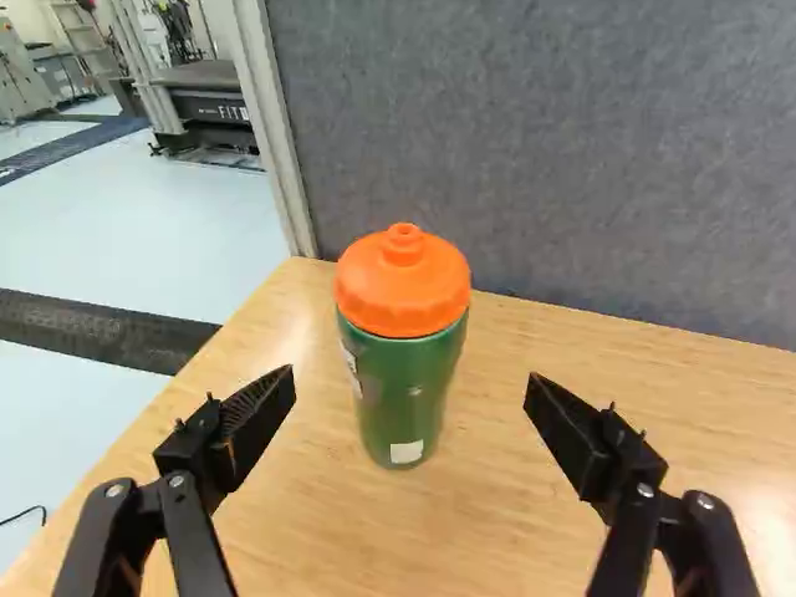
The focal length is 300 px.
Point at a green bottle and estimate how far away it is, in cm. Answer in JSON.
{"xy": [402, 279], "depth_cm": 13.1}
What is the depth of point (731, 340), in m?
0.384
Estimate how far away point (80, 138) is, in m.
2.987
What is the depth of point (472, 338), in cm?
37.7
